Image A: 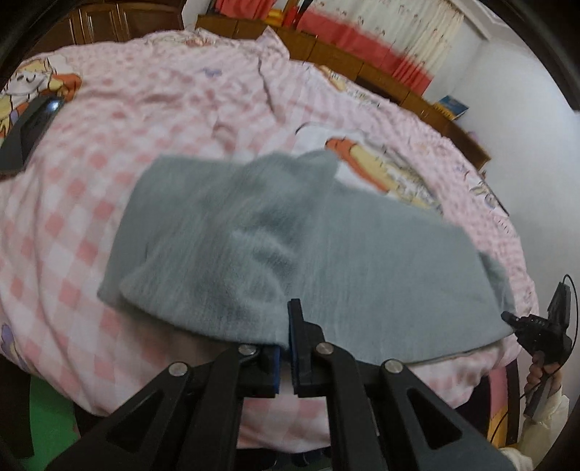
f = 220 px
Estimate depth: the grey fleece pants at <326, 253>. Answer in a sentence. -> The grey fleece pants at <326, 253> sit about 6.7 inches away.
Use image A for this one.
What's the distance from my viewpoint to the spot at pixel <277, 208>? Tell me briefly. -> 5.2 inches.
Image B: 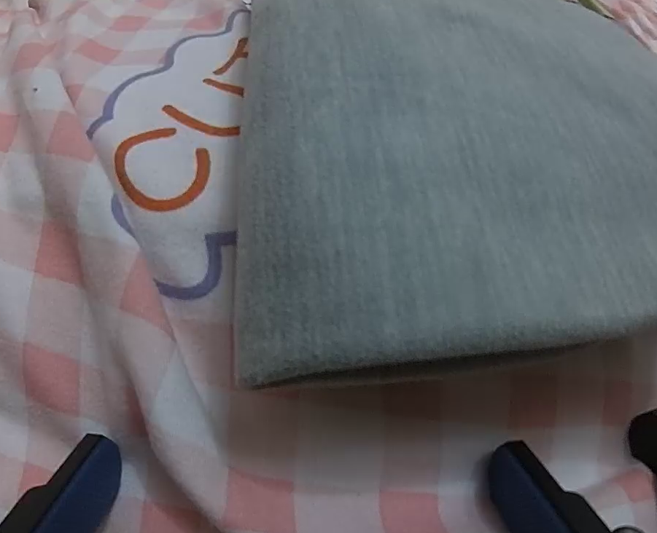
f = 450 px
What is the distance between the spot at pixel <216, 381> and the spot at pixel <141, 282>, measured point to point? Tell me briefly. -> Close to 1.2 inches.
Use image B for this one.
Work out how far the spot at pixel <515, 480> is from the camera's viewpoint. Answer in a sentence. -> I'd estimate 3.4 inches.
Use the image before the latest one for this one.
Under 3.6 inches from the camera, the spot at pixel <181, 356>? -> no
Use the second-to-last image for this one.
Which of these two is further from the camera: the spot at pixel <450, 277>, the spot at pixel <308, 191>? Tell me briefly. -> Looks like the spot at pixel <450, 277>.
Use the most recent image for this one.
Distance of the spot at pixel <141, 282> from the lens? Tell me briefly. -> Roughly 3.9 inches from the viewpoint.
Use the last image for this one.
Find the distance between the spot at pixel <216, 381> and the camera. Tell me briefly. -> Estimated at 3.7 inches.
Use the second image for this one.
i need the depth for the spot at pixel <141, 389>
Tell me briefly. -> About 3.5 inches from the camera.
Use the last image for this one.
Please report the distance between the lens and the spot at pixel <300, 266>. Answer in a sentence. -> The spot at pixel <300, 266> sits about 3.0 inches away.
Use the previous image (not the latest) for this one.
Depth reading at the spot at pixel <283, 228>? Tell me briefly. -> About 5.1 inches.
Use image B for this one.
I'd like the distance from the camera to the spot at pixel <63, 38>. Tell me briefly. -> Around 5.7 inches.
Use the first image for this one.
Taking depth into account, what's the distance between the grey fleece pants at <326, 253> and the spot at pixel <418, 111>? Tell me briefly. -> Best guess: 103.5 inches.
